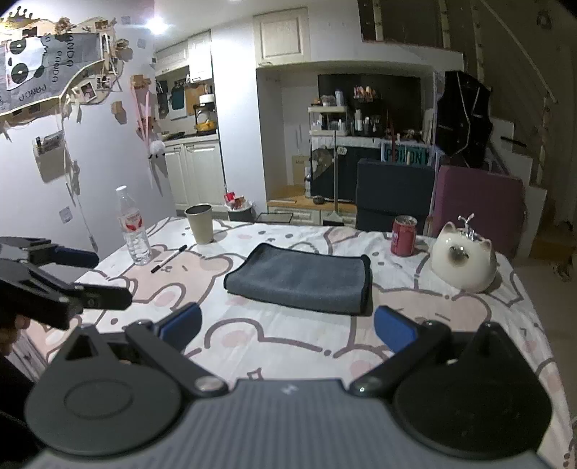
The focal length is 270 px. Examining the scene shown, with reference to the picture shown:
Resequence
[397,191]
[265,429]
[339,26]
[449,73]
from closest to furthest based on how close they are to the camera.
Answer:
[265,429], [397,191], [449,73], [339,26]

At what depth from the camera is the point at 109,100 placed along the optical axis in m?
0.86

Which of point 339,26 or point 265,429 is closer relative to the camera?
point 265,429

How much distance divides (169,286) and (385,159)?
188.3 centimetres

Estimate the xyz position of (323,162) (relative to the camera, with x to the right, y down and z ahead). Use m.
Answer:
(0.294, -0.705, 2.208)

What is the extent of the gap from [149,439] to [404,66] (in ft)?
7.55

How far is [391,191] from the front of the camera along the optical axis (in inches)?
47.75

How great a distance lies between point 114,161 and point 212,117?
1760 millimetres

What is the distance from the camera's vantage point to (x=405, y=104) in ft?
6.52

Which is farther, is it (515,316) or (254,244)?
(254,244)

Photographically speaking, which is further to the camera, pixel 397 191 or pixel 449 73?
pixel 449 73

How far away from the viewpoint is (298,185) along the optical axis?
2.84 m

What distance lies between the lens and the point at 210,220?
0.75 m

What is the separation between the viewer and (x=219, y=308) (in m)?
0.52

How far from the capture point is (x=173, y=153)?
2.56 metres

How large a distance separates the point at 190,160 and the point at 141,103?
5.115 ft

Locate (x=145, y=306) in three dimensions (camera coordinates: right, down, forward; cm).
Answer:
(-32.0, 13.6, 52.5)

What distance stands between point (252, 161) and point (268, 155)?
0.16 metres

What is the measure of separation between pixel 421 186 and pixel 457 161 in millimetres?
915

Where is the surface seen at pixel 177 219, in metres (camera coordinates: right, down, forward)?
(-0.421, -0.099, 0.949)

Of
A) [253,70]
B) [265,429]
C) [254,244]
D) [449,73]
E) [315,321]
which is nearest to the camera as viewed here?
[265,429]

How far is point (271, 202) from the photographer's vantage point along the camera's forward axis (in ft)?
8.14

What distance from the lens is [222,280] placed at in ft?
1.98
